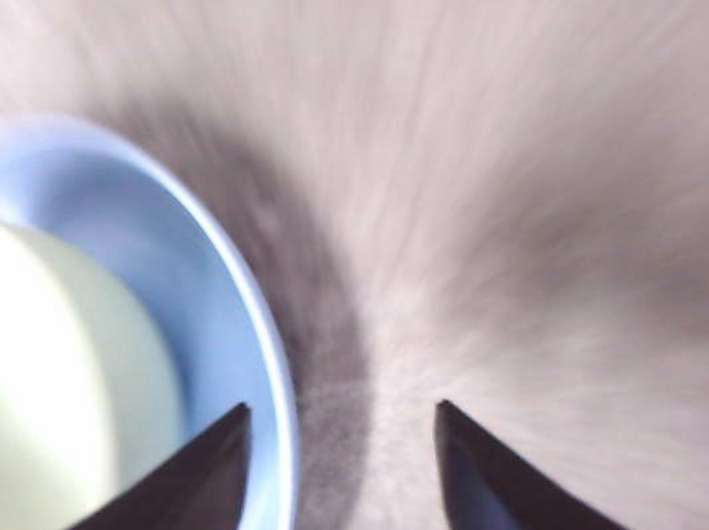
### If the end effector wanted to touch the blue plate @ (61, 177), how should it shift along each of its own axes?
Left: 104 mm, up: 27 mm, forward: 117 mm.

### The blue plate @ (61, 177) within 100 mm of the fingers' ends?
No.

